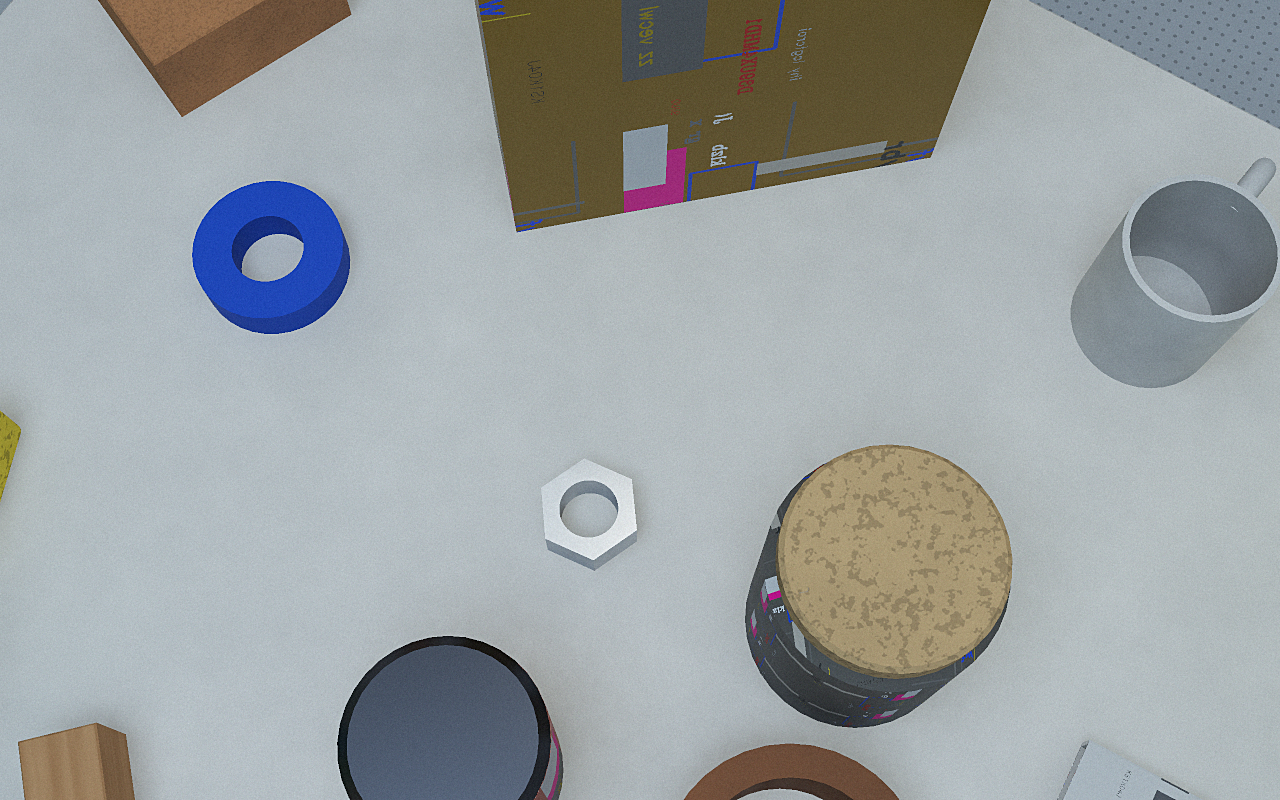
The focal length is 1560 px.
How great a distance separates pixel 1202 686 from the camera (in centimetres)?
65.4

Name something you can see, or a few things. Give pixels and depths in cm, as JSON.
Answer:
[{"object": "nut", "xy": [576, 486], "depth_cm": 66.5}]

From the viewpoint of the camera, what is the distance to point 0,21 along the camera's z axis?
0.756m

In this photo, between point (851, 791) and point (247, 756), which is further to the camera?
point (247, 756)

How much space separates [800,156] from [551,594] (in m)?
0.225

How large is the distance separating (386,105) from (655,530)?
243mm

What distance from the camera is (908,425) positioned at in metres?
0.691

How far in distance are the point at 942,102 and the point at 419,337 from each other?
0.254m

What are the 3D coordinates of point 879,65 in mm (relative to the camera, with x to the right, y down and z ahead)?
(98, -137, 641)

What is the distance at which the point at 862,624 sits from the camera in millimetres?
535

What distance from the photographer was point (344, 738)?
0.539 meters

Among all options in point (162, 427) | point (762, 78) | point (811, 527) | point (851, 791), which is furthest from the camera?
point (162, 427)

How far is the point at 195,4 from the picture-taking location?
0.704 metres

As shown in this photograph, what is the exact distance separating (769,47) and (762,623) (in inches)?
8.78

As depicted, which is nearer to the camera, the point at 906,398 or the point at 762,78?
the point at 762,78

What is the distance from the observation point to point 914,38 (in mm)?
626

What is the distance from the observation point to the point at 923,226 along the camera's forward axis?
0.722 m

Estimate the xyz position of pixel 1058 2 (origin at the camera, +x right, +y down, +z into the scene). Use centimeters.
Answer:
(42.2, -40.1, 157.5)
